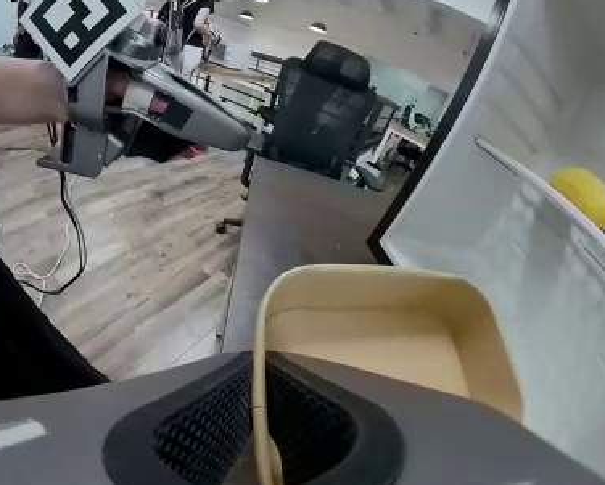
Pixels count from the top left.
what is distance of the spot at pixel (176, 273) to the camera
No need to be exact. 1186 millimeters
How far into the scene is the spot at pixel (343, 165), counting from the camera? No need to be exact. 1374 millimeters
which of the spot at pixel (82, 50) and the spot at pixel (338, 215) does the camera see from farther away The spot at pixel (338, 215)
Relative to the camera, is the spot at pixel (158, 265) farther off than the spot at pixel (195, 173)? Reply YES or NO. NO
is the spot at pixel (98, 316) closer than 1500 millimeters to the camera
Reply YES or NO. YES
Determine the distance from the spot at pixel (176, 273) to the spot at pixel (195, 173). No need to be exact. 1157 millimeters
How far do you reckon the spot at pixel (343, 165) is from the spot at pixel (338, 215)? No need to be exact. 997 millimeters
